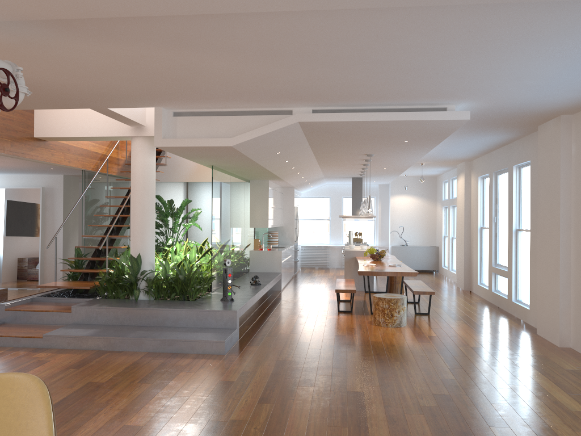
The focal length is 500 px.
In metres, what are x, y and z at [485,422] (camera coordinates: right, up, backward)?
(1.42, -1.49, -3.67)

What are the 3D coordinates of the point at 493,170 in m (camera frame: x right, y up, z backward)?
(3.61, 0.85, -8.96)

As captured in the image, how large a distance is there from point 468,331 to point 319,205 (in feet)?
30.0

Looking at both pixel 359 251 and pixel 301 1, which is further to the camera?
pixel 359 251

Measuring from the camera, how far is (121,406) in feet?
12.9

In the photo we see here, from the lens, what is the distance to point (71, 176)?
10.6 metres

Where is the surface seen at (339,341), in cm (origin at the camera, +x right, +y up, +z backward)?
(59, -149, -607)

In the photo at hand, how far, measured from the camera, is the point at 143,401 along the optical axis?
4.03 meters

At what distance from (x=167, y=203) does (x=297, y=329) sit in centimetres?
482

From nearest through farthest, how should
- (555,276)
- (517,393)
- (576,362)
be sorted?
1. (517,393)
2. (576,362)
3. (555,276)

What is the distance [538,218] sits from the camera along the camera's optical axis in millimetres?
6540

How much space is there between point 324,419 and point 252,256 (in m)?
6.82

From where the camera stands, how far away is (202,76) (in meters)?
4.37

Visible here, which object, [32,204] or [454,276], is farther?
[454,276]

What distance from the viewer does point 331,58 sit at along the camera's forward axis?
12.6 ft

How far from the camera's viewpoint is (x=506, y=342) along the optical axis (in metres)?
6.10

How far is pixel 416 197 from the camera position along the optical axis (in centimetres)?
1451

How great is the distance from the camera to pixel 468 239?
1056cm

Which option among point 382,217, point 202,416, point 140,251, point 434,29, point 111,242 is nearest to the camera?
point 434,29

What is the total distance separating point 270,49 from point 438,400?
121 inches

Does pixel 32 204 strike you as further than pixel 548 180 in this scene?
Yes

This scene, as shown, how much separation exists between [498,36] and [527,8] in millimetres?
436

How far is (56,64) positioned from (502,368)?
4.95 m
